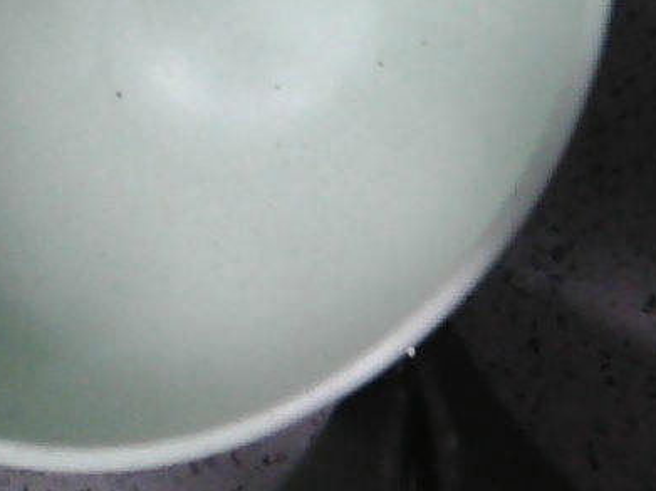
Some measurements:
- depth reading for the point at <445, 466>: 80mm.
- the point at <405, 57> depth value: 137mm.
- depth at the point at <291, 381>: 104mm.
- the point at <180, 423> camera range: 103mm.
- the point at <135, 423> depth value: 106mm.
